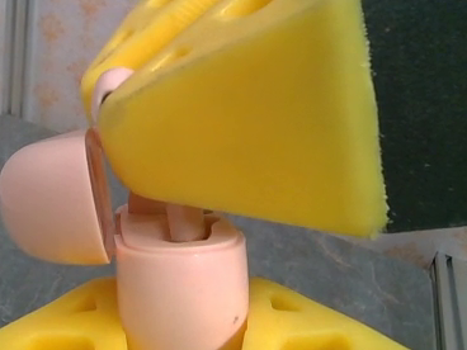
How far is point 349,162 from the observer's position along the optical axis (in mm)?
64

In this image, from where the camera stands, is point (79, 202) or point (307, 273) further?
point (307, 273)

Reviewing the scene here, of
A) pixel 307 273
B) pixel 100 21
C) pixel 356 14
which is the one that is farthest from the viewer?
pixel 100 21

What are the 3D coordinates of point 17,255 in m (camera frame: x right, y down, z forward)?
(-0.234, 0.088, 0.527)

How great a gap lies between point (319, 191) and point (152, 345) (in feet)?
0.10

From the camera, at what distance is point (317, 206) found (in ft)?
0.22

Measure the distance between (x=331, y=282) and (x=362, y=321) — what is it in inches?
2.47

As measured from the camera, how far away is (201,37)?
67 millimetres

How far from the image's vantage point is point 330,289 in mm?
607

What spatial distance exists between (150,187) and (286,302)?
0.03m

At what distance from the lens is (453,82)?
6.6cm

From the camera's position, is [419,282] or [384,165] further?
[419,282]

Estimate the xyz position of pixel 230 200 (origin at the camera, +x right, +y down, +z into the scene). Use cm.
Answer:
(-0.1, 0.3, 7.1)

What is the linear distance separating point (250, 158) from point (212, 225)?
0.02m

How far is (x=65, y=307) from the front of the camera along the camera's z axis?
0.08m

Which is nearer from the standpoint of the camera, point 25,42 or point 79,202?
point 79,202

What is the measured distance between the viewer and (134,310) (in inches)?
2.76

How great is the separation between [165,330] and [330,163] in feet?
0.10

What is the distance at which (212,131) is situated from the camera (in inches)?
2.58

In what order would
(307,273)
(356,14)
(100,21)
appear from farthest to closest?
1. (100,21)
2. (307,273)
3. (356,14)

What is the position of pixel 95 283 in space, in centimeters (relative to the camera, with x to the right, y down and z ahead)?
(-2.4, 1.9, 8.5)

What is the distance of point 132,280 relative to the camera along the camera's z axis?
2.76 inches

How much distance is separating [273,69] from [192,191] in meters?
0.02
